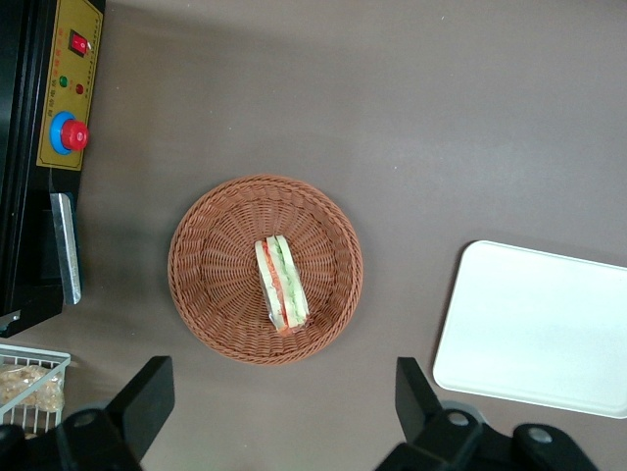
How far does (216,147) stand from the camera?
0.591m

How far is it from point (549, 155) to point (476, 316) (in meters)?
0.285

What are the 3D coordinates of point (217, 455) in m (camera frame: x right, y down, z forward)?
(-0.175, 0.382, 0.672)

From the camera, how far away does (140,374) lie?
130mm

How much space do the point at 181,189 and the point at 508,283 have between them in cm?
55.6

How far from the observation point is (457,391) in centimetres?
66.1

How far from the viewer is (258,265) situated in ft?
1.978

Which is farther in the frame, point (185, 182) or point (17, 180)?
point (185, 182)

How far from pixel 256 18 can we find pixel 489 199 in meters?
0.458

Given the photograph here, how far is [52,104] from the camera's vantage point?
0.475 m

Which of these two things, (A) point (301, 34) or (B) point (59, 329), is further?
(B) point (59, 329)

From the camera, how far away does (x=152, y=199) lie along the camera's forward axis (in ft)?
1.972

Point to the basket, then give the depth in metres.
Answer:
[211, 266], 0.610 metres

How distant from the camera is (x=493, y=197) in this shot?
61.2cm

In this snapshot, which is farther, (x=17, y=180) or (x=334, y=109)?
(x=334, y=109)

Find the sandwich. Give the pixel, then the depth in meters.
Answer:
[281,285], 0.535 meters

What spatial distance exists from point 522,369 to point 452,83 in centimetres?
49.4

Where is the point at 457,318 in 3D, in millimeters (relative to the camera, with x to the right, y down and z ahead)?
(237, 131, 639)

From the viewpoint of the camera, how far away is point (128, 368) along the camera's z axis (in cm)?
64.3
